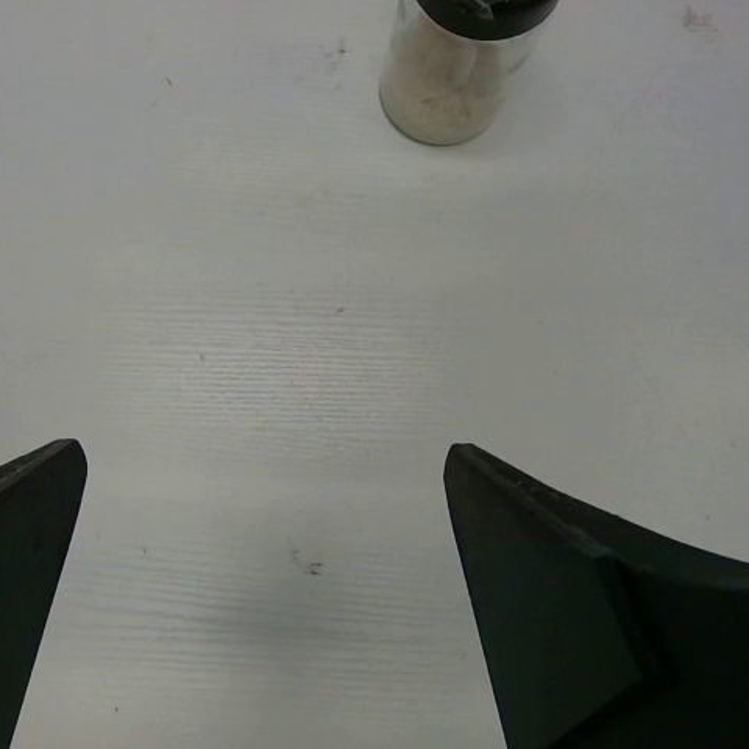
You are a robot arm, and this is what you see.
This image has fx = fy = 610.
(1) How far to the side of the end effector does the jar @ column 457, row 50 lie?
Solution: 7.5 cm to the right
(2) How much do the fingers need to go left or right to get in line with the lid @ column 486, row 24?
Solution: 8.0 cm to the right
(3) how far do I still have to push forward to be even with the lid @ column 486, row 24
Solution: 16.8 cm
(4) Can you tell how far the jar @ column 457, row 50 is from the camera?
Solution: 24.5 cm
